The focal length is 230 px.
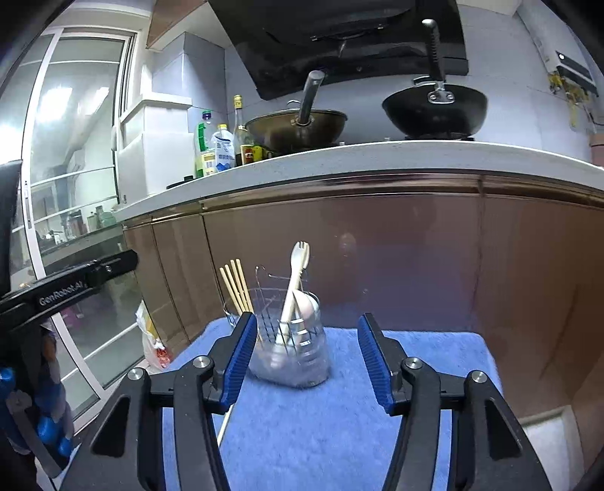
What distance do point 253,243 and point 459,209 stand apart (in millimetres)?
391

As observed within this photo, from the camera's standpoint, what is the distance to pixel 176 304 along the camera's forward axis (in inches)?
26.90

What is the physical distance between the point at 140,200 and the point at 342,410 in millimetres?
771

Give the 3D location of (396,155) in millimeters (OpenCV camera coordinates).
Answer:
(134, -154, 308)

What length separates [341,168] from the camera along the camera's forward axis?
13.71 inches

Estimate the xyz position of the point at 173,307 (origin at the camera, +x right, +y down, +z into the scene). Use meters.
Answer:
(-0.466, 0.173, 0.701)

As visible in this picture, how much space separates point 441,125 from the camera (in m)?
0.439

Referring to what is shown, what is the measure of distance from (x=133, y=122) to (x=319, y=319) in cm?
86.5

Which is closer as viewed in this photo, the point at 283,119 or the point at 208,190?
the point at 208,190

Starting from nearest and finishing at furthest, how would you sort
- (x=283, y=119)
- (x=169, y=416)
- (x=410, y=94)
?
1. (x=169, y=416)
2. (x=410, y=94)
3. (x=283, y=119)

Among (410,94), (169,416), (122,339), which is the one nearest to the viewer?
(169,416)

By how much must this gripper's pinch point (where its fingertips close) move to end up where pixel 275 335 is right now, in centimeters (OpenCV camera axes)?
(-4.6, 7.5, 18.8)

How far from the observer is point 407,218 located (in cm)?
34.5

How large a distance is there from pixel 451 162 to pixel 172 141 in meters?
0.789

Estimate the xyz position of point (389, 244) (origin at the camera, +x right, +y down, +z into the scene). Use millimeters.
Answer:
(137, -21, 371)

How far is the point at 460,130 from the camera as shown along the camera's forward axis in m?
0.433

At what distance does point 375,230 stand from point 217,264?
14.64 inches

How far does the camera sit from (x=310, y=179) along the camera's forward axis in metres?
0.380

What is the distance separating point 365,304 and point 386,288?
0.176ft

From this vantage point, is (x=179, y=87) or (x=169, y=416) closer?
(x=169, y=416)

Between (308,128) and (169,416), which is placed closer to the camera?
(169,416)

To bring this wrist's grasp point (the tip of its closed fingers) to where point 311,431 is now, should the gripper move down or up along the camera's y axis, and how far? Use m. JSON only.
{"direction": "down", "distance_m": 0.191}

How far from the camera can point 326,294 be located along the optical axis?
0.449 metres

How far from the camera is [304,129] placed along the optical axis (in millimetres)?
574

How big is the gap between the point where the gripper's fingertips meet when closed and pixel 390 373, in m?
0.063

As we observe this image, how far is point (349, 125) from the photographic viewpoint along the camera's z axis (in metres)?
0.826

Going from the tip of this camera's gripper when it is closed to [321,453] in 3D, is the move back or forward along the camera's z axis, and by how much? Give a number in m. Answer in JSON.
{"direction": "forward", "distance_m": 0.079}
